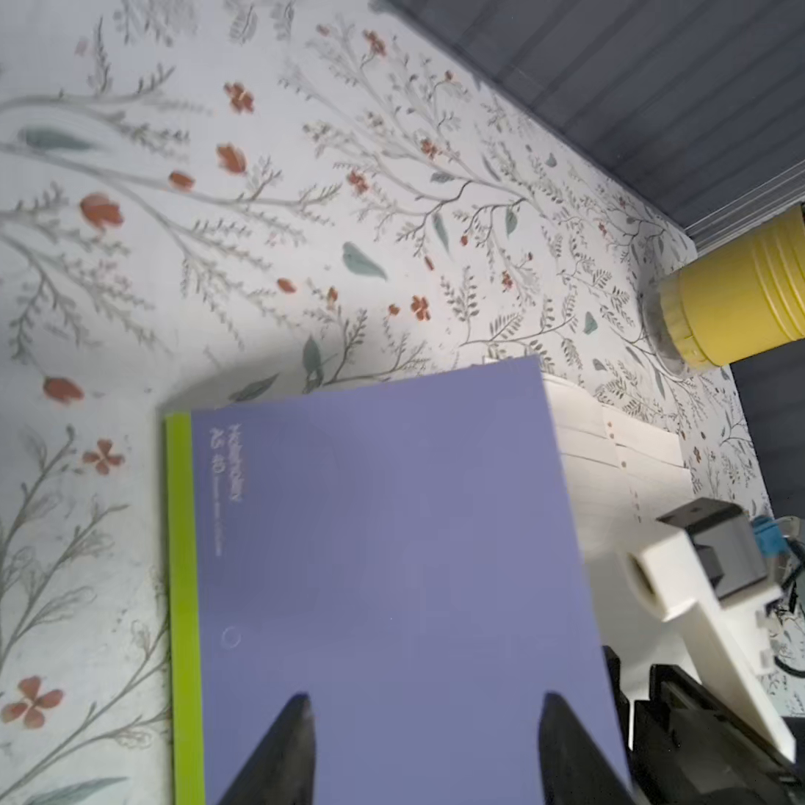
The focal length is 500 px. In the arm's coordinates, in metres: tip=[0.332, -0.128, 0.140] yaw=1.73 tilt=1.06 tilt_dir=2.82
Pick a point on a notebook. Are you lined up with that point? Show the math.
Notebook: pixel (379, 579)
Where the gripper would land if it went straight down: (230, 699)
Gap right in the image ~ 0.031 m
Gap up in the image ~ 0.037 m
Image right, in the arm's axes = (cos(yaw), sin(yaw)) = (cos(1.73), sin(1.73)) = (-0.159, 0.987)
Image up, in the arm's axes = (-sin(yaw), cos(yaw)) = (-0.987, -0.159)
Move = gap right * image right + gap up * image up = 0.031 * (-0.159, 0.987) + 0.037 * (-0.987, -0.159) = (-0.041, 0.025) m
Goal = tip + move = (0.332, -0.128) + (-0.041, 0.025) = (0.291, -0.103) m
Length of the move = sqrt((-0.041)**2 + 0.025**2) = 0.048 m
Lined up (within 0.02 m)? 0.048 >= 0.02, so no
